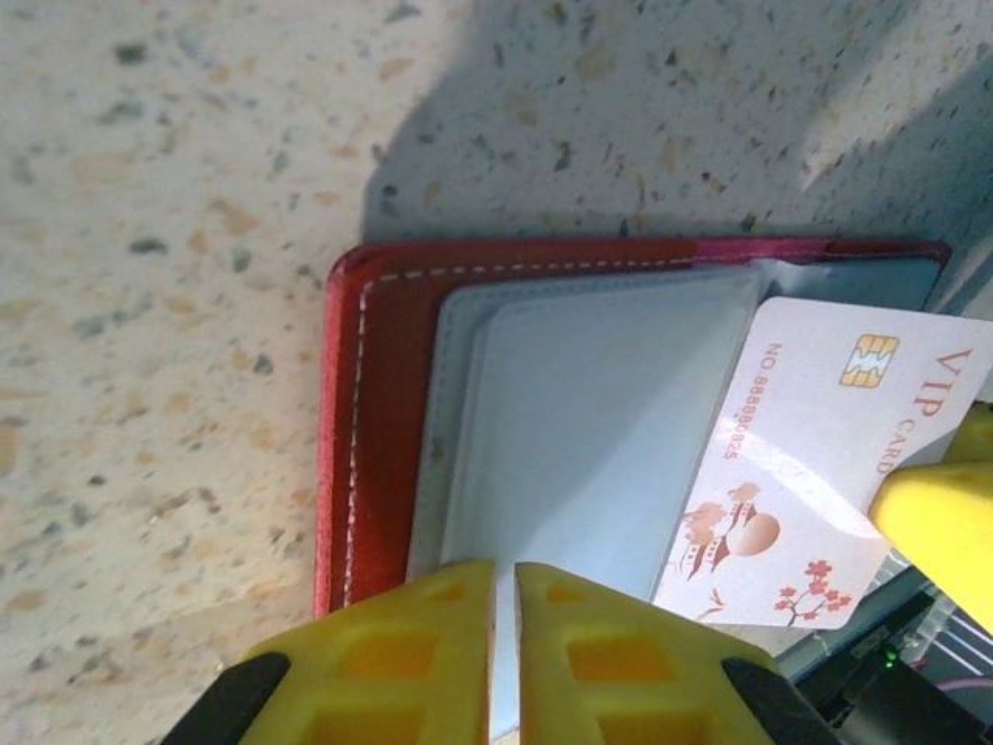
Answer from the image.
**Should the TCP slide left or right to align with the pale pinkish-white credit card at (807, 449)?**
right

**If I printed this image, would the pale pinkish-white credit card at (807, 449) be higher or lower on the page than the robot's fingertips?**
higher

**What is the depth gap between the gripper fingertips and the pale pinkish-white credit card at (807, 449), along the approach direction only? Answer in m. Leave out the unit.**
0.038

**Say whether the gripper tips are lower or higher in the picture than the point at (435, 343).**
lower

